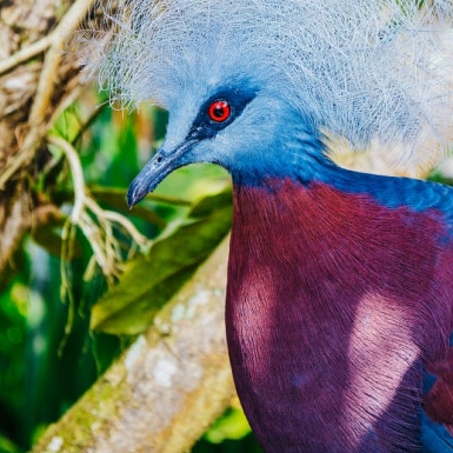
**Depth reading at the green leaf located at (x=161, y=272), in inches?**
27.8 inches

